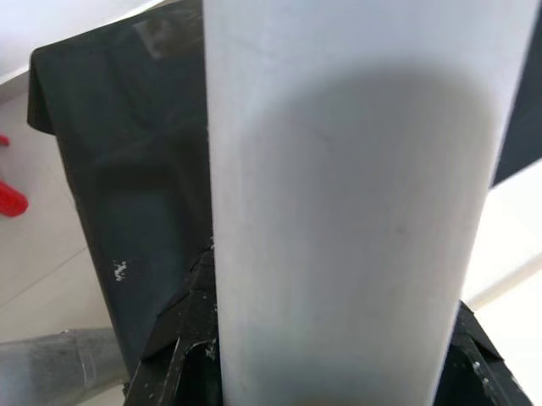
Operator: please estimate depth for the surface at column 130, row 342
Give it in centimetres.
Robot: 22.7 cm.
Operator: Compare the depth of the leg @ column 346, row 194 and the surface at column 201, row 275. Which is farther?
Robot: The surface at column 201, row 275.
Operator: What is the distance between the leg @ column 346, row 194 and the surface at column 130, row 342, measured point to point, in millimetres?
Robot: 230 mm.
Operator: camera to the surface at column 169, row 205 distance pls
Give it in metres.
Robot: 0.271 m.
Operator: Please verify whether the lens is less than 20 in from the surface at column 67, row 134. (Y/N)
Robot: Y.
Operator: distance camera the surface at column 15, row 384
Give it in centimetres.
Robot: 34.6 cm.
